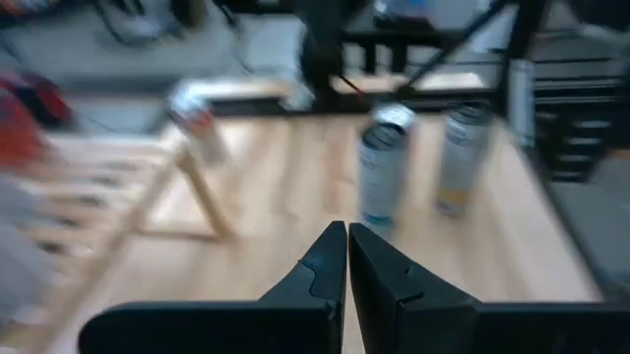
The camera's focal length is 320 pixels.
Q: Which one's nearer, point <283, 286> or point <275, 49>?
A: point <283, 286>
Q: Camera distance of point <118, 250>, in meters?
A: 0.271 m
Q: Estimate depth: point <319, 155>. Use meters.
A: 0.597 m
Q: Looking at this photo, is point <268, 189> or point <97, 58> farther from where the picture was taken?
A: point <97, 58>
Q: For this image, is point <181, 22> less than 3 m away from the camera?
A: nope
